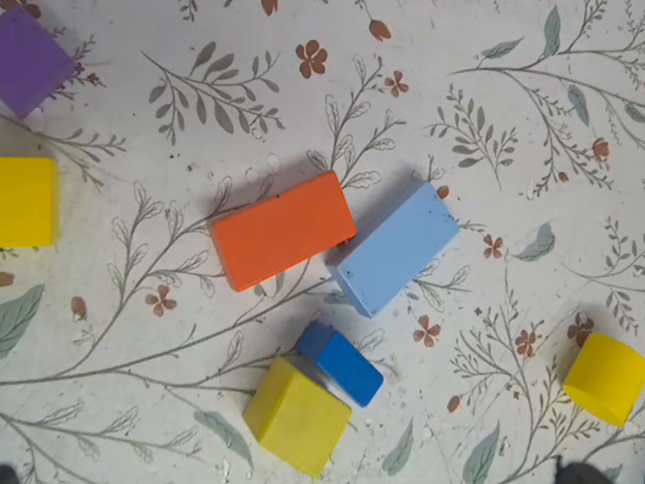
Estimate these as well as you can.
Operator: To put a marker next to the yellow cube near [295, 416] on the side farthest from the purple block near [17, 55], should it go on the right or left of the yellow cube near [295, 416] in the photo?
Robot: Right
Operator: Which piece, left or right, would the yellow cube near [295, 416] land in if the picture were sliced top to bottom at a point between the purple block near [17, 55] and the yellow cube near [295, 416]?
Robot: Right
